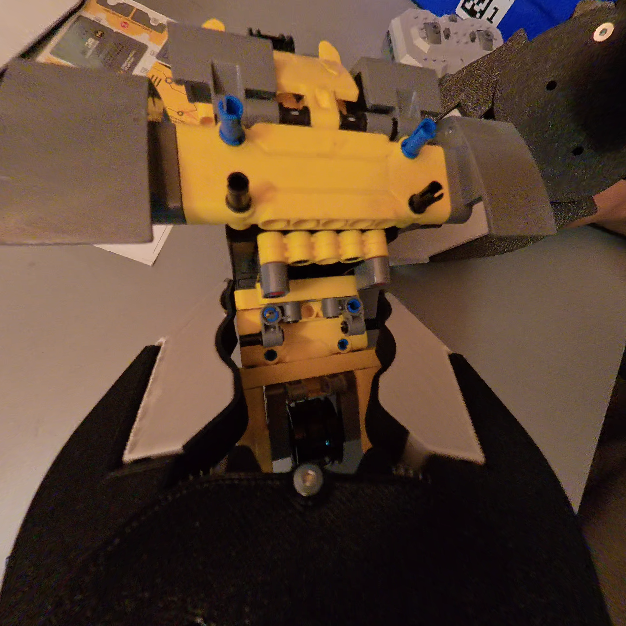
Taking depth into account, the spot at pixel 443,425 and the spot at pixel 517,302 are 8.3 inches apart.
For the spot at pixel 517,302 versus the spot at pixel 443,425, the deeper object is the spot at pixel 517,302.
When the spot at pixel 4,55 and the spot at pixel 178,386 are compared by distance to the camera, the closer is the spot at pixel 178,386.
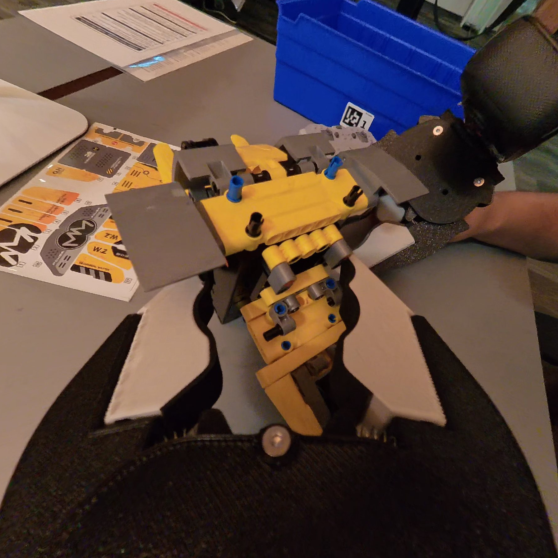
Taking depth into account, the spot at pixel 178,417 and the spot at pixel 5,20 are 22.9 inches apart.
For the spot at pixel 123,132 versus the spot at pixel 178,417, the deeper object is the spot at pixel 123,132.
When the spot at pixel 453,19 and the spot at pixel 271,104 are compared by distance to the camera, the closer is the spot at pixel 271,104.
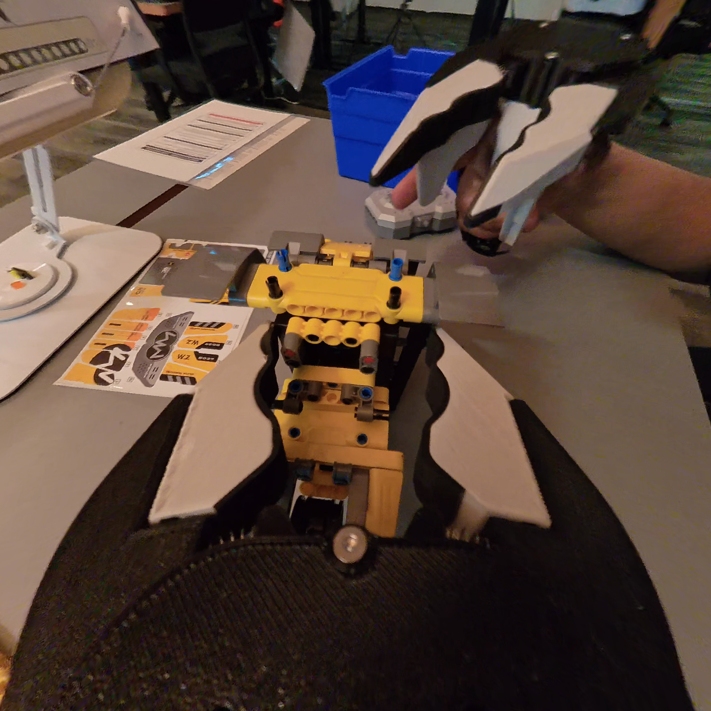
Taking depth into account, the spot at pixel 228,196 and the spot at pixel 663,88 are 186.8 inches apart.
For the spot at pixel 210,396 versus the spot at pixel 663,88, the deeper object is the spot at pixel 663,88.
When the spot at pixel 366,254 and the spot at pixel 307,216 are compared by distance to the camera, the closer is the spot at pixel 366,254.
